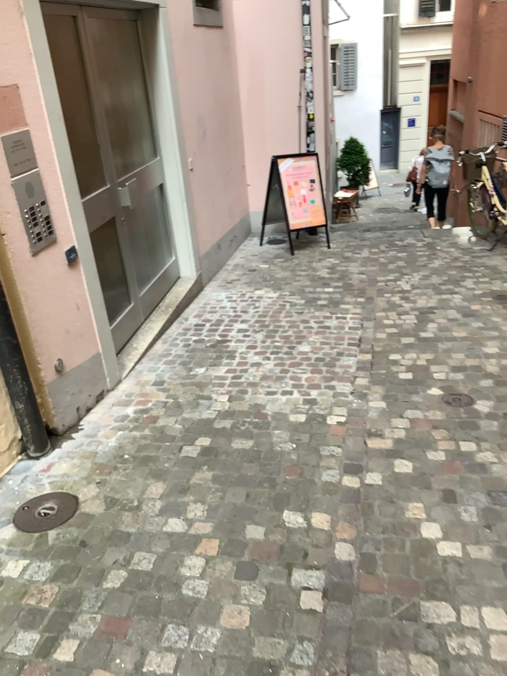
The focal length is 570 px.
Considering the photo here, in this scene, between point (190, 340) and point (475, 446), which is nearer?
point (475, 446)

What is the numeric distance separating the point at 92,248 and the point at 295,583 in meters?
2.59

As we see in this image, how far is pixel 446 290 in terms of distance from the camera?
197 inches

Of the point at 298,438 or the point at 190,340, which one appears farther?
the point at 190,340

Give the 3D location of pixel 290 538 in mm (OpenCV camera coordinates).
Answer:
(144, 787, 2141)

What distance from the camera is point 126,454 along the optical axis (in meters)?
2.78

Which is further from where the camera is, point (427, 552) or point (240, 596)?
point (427, 552)

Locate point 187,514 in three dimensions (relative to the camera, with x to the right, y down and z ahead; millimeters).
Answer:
(-263, 748, 2295)

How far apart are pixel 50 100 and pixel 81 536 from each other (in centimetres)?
209

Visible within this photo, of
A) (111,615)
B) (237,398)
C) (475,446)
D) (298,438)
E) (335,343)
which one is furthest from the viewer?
(335,343)

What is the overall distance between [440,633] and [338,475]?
2.85 ft

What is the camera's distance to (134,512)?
232 centimetres

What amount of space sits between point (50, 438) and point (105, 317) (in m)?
1.19

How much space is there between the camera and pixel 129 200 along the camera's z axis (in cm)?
439

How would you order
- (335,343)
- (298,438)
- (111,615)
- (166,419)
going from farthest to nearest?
1. (335,343)
2. (166,419)
3. (298,438)
4. (111,615)

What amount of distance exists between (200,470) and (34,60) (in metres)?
2.06

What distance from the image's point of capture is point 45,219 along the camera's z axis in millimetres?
2854

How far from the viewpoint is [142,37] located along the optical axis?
469 centimetres

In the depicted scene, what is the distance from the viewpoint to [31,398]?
109 inches

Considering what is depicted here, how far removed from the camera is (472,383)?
10.9 ft

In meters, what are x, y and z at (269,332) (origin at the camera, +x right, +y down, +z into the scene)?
(0.13, 0.02, 4.38)

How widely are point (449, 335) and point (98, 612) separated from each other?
3.04m

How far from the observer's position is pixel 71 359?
3135 millimetres
